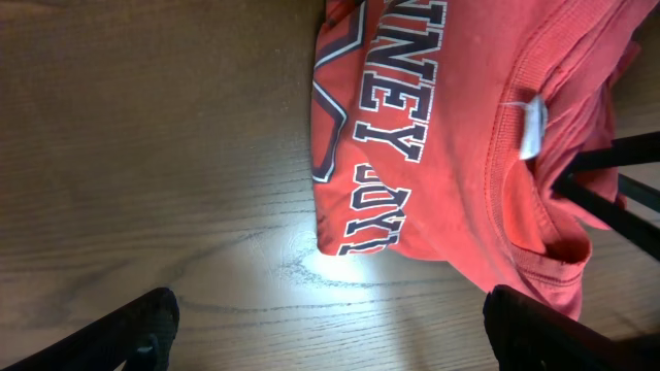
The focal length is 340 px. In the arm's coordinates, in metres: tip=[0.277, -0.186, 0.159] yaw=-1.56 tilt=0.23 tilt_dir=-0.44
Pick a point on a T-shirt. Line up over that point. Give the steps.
T-shirt: at (429, 192)
Where the gripper would land: (309, 175)
Offset right in the image ≈ 0.069 m
Offset up in the image ≈ 0.004 m
Image right, in the arm's axes = (cos(yaw), sin(yaw)) = (cos(-1.56), sin(-1.56)) = (0.011, -1.000)
Image up, in the arm's axes = (-sin(yaw), cos(yaw)) = (1.000, 0.011)
Move = offset right · image right + offset up · image up = 0.069 · (0.011, -1.000) + 0.004 · (1.000, 0.011) = (0.005, -0.069) m
Target = tip + move = (0.277, -0.186) + (0.005, -0.069) = (0.282, -0.255) m
Distance to move = √(0.005² + (-0.069)²) = 0.069 m
Lined up before the move (within 0.02 m)? 0.069 ≥ 0.02, so no
